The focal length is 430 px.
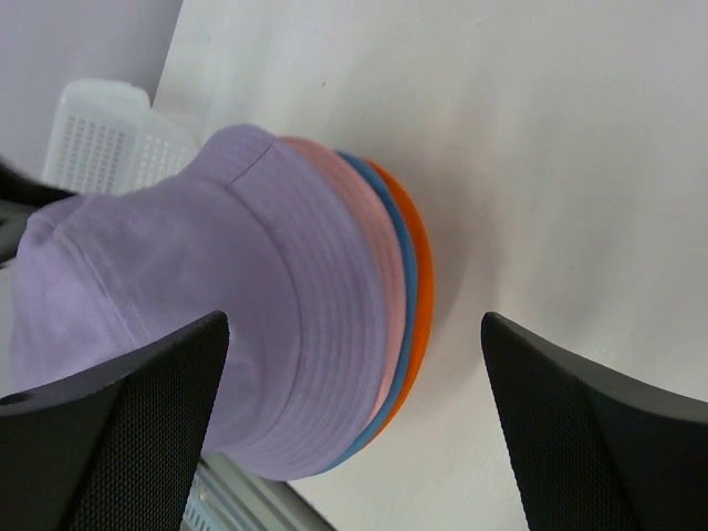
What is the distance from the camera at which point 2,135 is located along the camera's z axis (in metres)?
0.609

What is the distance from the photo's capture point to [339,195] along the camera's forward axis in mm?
252

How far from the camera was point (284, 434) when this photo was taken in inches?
10.09

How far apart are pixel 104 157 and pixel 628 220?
72.1 centimetres

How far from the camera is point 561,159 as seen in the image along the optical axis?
1.099ft

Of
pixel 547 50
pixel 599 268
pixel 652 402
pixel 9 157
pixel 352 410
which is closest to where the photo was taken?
pixel 652 402

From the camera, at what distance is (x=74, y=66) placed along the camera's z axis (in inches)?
25.12

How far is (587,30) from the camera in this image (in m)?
0.331

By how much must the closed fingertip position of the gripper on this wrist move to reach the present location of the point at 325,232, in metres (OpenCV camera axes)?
(-0.017, -0.037, 0.095)

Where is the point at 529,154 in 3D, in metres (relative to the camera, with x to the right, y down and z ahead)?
(0.138, -0.092, 0.349)

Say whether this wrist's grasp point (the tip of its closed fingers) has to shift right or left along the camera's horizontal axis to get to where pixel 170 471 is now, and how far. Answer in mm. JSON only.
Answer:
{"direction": "left", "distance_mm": 45}

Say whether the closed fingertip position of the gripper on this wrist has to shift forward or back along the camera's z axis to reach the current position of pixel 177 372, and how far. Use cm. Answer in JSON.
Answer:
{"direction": "back", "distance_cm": 4.1}

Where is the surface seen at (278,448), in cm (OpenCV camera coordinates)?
(-4.9, 11.0, 26.3)

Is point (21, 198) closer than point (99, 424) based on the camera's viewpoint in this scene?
No

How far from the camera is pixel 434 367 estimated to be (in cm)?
38.2

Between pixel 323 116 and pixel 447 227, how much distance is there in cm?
19.9

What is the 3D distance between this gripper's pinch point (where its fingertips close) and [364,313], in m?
0.101

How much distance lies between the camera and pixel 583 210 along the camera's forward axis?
323mm

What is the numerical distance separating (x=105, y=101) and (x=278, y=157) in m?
0.485

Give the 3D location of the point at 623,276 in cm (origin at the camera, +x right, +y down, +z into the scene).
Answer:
(18.9, 0.6, 30.6)

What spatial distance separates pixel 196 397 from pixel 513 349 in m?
0.089

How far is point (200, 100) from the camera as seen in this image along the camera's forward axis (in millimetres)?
609

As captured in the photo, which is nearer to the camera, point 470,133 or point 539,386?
point 539,386

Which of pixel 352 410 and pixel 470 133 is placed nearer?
pixel 352 410

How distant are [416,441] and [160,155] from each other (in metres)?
0.446

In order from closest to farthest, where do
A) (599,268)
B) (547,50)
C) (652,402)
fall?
(652,402) → (599,268) → (547,50)

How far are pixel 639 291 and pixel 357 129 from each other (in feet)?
0.967
